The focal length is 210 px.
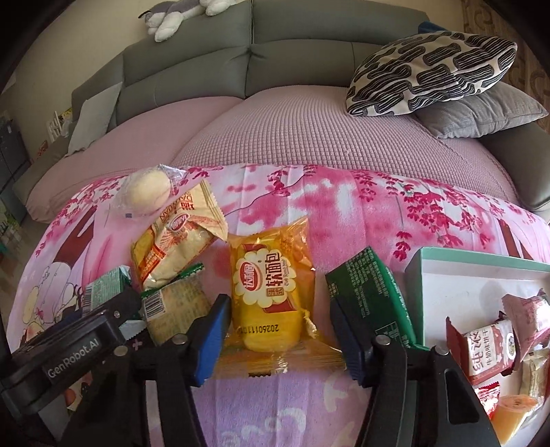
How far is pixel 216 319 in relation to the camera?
0.092 m

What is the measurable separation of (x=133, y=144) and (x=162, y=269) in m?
0.508

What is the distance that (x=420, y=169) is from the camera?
234 millimetres

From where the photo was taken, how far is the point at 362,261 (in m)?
0.122

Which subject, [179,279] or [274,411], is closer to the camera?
[274,411]

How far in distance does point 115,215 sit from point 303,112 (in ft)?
1.184

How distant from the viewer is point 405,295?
0.135m

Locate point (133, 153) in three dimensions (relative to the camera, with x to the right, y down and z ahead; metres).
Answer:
(-0.360, -0.222, 0.397)

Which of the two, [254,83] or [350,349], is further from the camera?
[254,83]

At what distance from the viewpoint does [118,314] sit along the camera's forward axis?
0.100m

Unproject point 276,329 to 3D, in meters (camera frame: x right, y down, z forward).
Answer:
(-0.001, 0.042, 0.097)

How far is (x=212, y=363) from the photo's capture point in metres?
0.078

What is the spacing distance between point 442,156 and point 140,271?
0.422 meters

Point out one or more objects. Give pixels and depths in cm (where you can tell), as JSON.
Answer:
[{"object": "box", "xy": [481, 272]}, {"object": "yellow bread packet", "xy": [268, 292], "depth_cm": 10.4}]

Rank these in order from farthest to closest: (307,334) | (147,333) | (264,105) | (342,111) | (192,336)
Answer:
(264,105) → (342,111) → (147,333) → (307,334) → (192,336)

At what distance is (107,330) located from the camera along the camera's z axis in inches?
2.84

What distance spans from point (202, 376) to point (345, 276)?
0.100 meters

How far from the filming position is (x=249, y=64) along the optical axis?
23.76 inches
